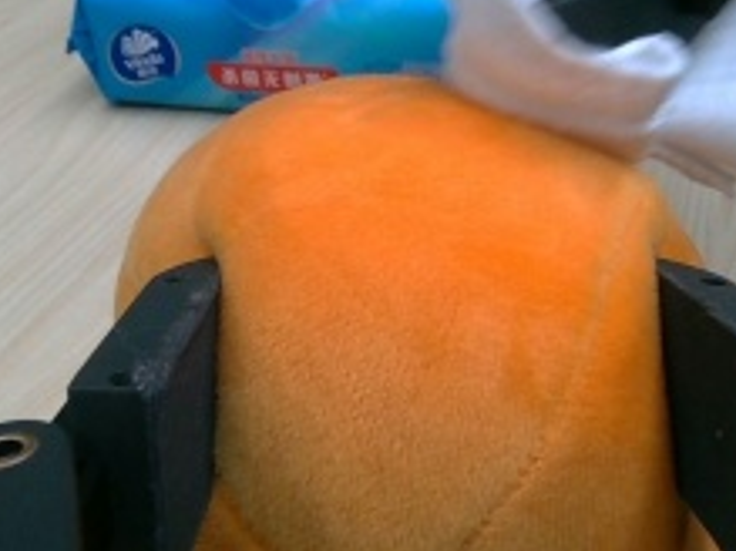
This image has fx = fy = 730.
Prompt: For this image, is the camera closer to pixel [102, 169] or not, when compared with pixel [640, 223]? Reply YES or NO.
Response: NO

Prompt: how far behind pixel [109, 354], depth-wise, is pixel [307, 41]? Roughly is fine.
Response: approx. 24 cm

Prompt: Identify whichever of pixel [536, 277] and pixel [707, 203] lies farther from the camera.
Response: pixel [707, 203]

Prompt: I need the actual distance from pixel [307, 41] to pixel [109, 354], not the on-screen one. Roughly is fine.
Response: approx. 27 cm

Prompt: Need depth of pixel [660, 307] from the camera. Roughly is fine.
Response: approx. 9 cm

Prompt: How much is the distance from pixel [640, 223] to pixel [660, 307]? Roughly is fine.
Response: approx. 1 cm

